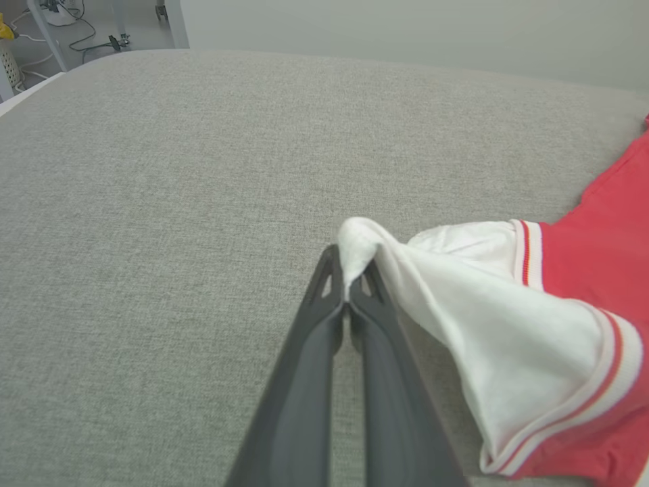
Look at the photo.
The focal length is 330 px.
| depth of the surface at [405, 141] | 25.1 cm |
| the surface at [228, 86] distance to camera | 30.3 cm |
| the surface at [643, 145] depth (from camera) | 25.2 cm |
